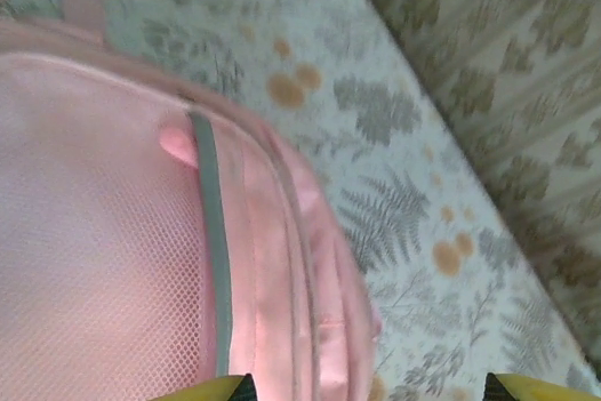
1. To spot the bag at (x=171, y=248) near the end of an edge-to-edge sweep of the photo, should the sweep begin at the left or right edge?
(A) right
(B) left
A
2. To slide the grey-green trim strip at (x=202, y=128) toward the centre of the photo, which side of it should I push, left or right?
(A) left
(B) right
A
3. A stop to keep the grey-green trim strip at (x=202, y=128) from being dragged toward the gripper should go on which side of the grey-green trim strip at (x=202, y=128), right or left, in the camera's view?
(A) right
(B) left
A
